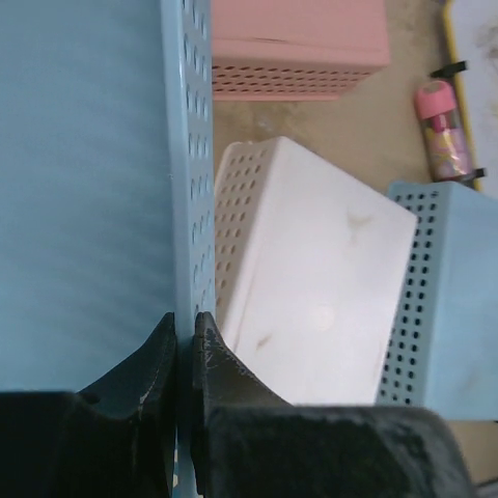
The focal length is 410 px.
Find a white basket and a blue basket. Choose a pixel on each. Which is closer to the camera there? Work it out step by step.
White basket: at (313, 246), depth ≈ 35.0 cm
Blue basket: at (457, 344), depth ≈ 45.0 cm
Compare the depths: 35.0 < 45.0
Closer to the camera: white basket
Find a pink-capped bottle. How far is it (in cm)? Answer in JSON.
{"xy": [449, 156], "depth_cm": 52.2}
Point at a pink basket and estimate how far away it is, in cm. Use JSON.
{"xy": [291, 49], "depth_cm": 33.9}
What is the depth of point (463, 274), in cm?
45.5
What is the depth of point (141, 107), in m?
0.173
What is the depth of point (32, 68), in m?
0.179
